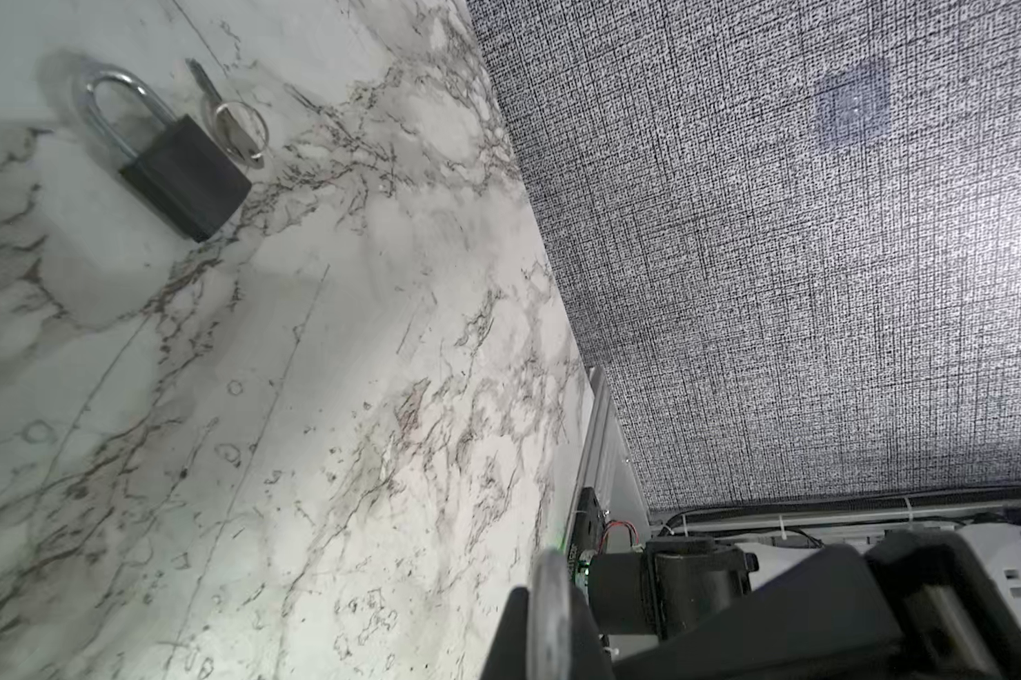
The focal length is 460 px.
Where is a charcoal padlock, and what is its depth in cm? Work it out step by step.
Location: (184, 174)
Edge pixels: (127, 180), (190, 117)
Apparent size = √((190 - 127)² + (180 - 117)²) = 89 px
Real size ≈ 3.0 cm
Depth = focal length × real size / apparent size = 460 × 3.0 / 89 = 15.5 cm
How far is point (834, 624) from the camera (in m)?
0.10
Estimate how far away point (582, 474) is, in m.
0.51
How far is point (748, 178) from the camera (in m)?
0.52
